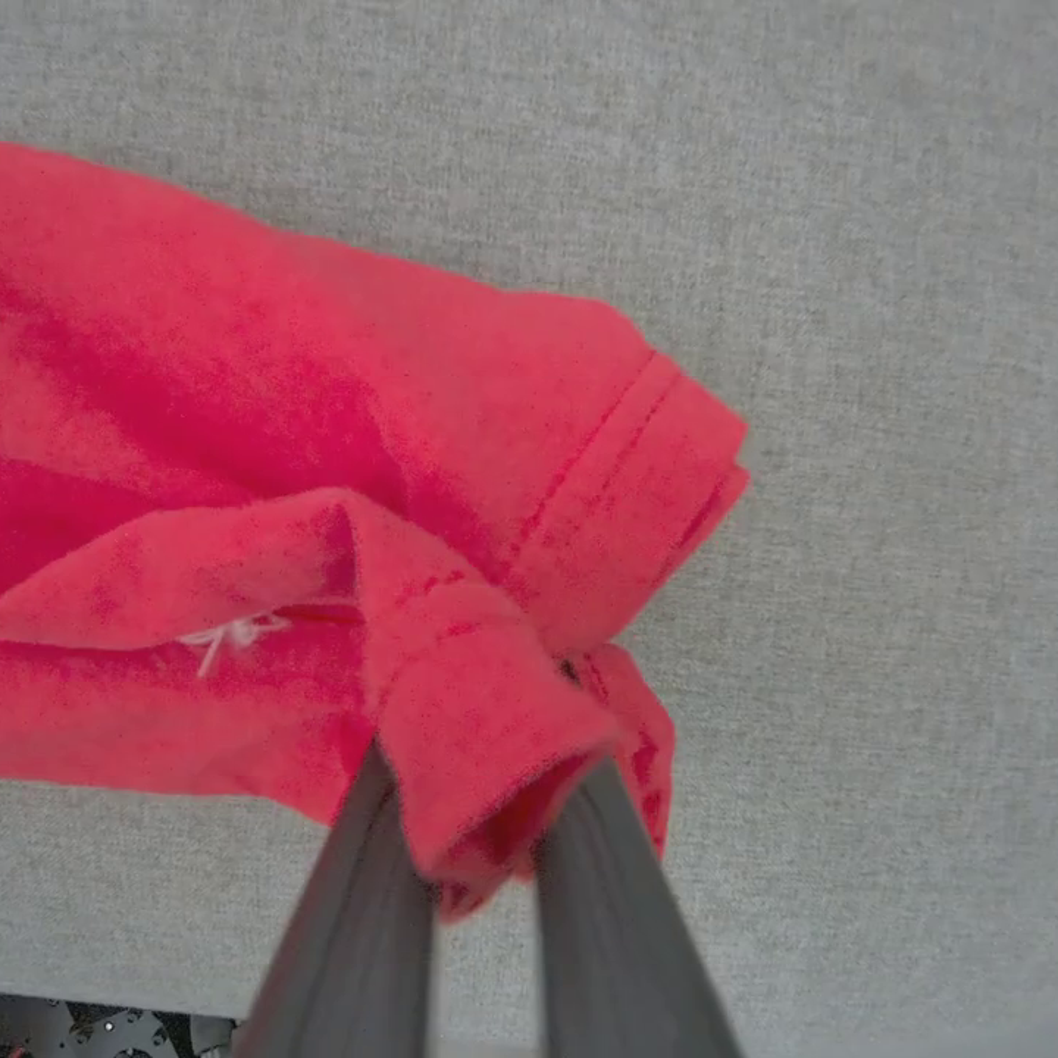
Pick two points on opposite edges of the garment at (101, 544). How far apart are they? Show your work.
True span ≈ 12.3 cm
Opposite edges: (59, 780), (166, 185)
Apparent span = √((166 - 59)² + (780 - 185)²) = 605 px
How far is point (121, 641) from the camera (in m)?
0.127
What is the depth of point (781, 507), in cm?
16.4
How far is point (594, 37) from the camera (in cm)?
15.6
